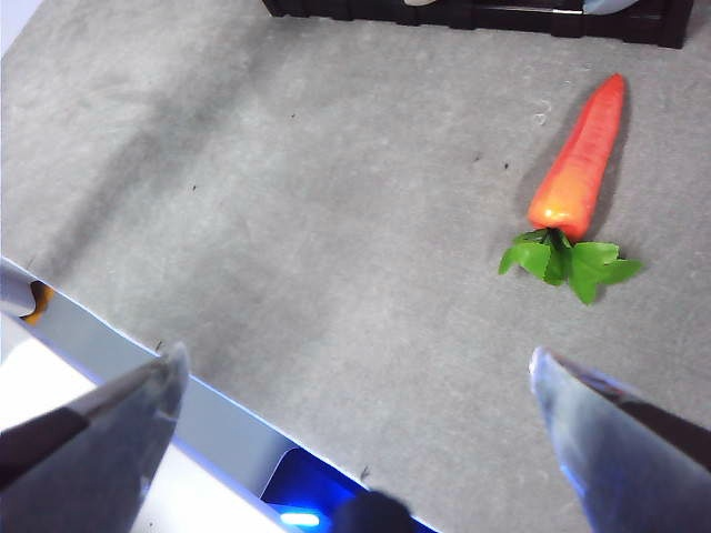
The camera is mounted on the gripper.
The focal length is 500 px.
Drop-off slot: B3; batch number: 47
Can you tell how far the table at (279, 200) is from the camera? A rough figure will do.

About 45 cm.

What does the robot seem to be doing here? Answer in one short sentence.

It seems to be getting ready to pick up the toy carrot.

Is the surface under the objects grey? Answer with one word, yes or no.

Yes

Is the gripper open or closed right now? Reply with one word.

Open

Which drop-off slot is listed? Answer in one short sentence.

The drop-off slot listed is B3.

